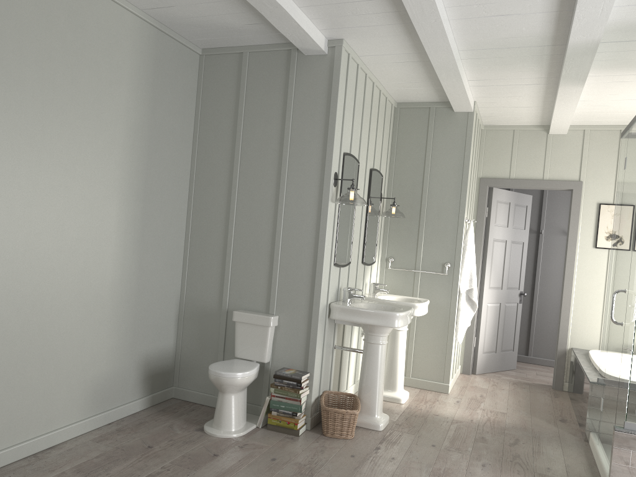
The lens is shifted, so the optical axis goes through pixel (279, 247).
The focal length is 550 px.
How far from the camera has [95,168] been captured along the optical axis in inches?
134

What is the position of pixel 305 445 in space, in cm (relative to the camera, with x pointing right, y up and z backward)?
(17, -131, -363)

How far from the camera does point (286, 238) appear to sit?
158 inches

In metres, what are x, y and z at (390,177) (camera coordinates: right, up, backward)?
(1.11, 0.70, -5.48)

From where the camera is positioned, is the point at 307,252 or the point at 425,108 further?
the point at 425,108

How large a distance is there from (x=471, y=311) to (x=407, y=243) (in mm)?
914

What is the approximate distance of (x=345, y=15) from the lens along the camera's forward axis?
344 cm

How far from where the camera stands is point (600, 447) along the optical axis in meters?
3.80

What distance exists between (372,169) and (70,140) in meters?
2.61

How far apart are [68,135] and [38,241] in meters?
0.64

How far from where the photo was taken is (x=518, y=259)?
21.3 feet

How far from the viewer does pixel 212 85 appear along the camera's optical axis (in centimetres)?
430

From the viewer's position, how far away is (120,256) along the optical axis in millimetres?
3692

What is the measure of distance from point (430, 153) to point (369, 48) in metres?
1.64

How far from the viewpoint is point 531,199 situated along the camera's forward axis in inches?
258

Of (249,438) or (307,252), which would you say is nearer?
(249,438)

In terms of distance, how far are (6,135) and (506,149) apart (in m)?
5.05

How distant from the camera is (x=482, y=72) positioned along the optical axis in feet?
14.2

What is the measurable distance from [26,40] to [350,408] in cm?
322

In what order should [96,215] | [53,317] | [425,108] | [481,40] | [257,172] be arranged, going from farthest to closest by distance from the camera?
[425,108]
[257,172]
[481,40]
[96,215]
[53,317]

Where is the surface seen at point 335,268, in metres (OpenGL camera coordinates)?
(0.43, -0.16, -4.18)

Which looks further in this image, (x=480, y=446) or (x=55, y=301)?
(x=480, y=446)

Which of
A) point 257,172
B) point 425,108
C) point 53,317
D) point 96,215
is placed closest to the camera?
point 53,317
